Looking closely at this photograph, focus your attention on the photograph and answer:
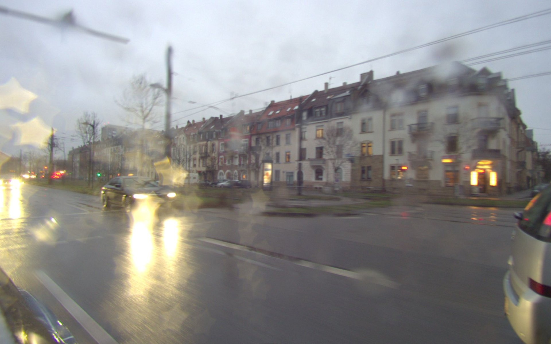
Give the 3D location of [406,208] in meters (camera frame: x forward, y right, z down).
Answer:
(13.28, 6.29, 1.68)

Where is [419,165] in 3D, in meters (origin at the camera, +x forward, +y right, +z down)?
(36.94, 19.14, -0.70)

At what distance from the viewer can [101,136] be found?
1167 inches

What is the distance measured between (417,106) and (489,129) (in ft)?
27.0

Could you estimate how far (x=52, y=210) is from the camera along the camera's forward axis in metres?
11.5

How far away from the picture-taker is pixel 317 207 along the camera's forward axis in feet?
41.2

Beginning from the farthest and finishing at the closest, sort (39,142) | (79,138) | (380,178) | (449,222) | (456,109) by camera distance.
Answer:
(39,142), (380,178), (456,109), (79,138), (449,222)

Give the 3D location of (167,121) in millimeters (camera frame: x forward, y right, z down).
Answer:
(15909, -5776, -2692)

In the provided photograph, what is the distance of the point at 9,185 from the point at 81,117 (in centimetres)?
1646

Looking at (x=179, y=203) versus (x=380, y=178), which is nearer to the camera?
(x=179, y=203)

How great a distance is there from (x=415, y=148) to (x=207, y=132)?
49709mm

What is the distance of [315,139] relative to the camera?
159ft

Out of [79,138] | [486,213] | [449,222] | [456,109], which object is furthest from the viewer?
[456,109]

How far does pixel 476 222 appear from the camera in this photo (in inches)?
345

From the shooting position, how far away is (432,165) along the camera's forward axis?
3552 cm

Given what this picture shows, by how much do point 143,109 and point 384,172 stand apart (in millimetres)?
32023

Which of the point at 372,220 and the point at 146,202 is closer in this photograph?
the point at 372,220

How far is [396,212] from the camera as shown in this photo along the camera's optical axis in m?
11.3

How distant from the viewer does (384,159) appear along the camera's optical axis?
39915 mm

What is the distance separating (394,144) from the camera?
39.4 meters

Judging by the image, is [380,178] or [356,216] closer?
[356,216]

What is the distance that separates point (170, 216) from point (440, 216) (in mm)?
10284

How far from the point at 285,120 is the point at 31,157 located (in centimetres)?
5940
